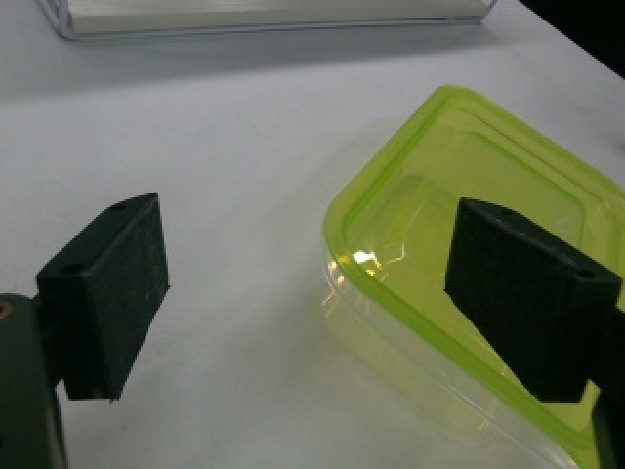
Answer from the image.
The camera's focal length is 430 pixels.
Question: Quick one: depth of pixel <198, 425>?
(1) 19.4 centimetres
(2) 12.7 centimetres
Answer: 2

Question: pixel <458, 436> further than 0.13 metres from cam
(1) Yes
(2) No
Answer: 1

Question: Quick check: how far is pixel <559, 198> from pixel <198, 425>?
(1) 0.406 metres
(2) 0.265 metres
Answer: 2

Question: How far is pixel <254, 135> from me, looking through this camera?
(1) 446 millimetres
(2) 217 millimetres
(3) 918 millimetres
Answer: 2

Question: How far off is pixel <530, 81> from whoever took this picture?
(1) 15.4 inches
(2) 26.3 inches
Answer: 1

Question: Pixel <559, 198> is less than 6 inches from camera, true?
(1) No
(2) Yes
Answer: 1

